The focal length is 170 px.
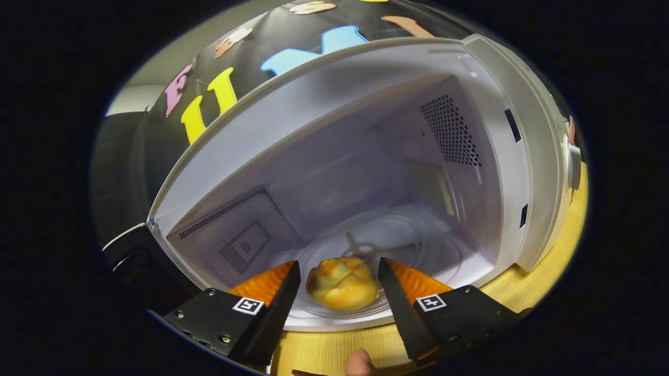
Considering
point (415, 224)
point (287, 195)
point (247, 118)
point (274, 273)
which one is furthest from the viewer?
point (287, 195)

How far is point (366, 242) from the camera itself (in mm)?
252

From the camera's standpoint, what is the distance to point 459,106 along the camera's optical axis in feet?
0.237

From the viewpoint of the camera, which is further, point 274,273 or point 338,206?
point 338,206

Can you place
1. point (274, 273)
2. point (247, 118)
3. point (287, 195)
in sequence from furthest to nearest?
point (287, 195) → point (274, 273) → point (247, 118)

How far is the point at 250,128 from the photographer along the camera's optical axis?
6.1 cm

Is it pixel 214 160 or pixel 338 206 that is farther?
pixel 338 206

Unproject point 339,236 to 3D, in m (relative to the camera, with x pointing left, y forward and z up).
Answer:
(-0.001, 0.303, -0.086)

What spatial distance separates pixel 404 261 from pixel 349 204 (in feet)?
0.595

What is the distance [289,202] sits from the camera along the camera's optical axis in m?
0.336

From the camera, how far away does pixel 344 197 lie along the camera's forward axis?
0.333 m

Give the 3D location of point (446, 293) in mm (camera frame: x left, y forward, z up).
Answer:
(-60, 66, -64)

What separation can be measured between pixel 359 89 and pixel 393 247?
212mm

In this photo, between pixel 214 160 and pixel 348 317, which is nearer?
pixel 214 160

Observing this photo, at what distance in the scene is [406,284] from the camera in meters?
0.091

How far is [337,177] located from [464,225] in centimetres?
23.6

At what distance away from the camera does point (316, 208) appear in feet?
1.125

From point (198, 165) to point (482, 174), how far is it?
0.174 meters

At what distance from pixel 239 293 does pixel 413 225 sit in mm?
226

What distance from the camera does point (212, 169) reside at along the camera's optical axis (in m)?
0.068

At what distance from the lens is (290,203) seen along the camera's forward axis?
33.7 centimetres

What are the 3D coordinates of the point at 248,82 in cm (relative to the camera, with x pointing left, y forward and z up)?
(26.7, 34.0, 38.0)

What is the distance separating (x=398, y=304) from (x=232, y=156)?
0.430 feet
